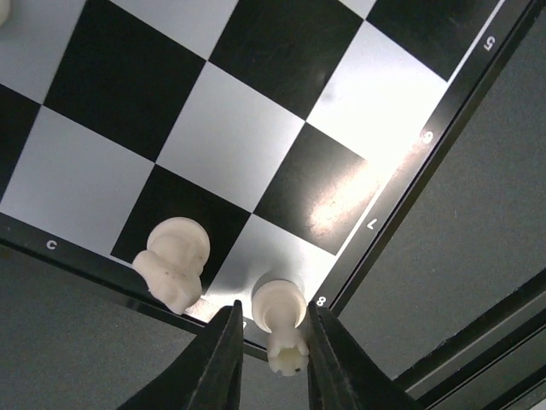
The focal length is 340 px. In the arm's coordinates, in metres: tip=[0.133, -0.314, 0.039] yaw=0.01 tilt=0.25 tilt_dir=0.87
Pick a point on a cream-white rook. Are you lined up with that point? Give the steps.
Cream-white rook: pixel (281, 328)
Going straight down, the gripper lands at: (276, 322)
Offset right in the picture ≈ 0.000 m
Offset up in the picture ≈ 0.000 m
Picture right, in the arm's axes = (cos(yaw), sin(yaw)) = (cos(0.01), sin(0.01)) = (1.000, 0.010)
Picture up, in the arm's axes = (-sin(yaw), cos(yaw)) = (-0.010, 1.000)
Move = offset right × picture right + offset up × picture up = 0.000 × (1.000, 0.010) + 0.000 × (-0.010, 1.000) = (0.000, 0.000) m
Goal = tip + move = (0.133, -0.314) + (0.000, 0.000) = (0.133, -0.314) m
Length of the move = √(0.000² + 0.000²) = 0.000 m
Lined up (within 0.02 m)? 0.000 < 0.02, so yes
